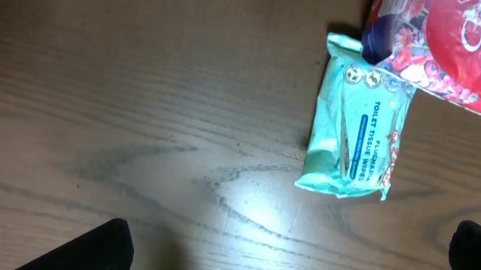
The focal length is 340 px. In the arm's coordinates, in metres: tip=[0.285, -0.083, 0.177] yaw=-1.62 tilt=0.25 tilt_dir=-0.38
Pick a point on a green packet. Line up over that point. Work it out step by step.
Green packet: at (364, 99)
Spot straight below the gripper: (269, 111)
Offset right in the image ≈ 0.068 m
Offset up in the image ≈ 0.015 m
Image right, in the arm's axes = (cos(yaw), sin(yaw)) = (cos(-1.62), sin(-1.62)) = (-0.049, -0.999)
Image up, in the arm's axes = (-sin(yaw), cos(yaw)) = (0.999, -0.049)
Move = offset right · image right + offset up · image up = 0.068 · (-0.049, -0.999) + 0.015 · (0.999, -0.049) = (0.012, -0.069) m
Target = tip + move = (0.285, -0.083) + (0.012, -0.069) = (0.297, -0.152) m
Length of the move = √(0.012² + (-0.069)²) = 0.070 m
Lined up before moving (within 0.02 m)? 0.070 ≥ 0.02, so no
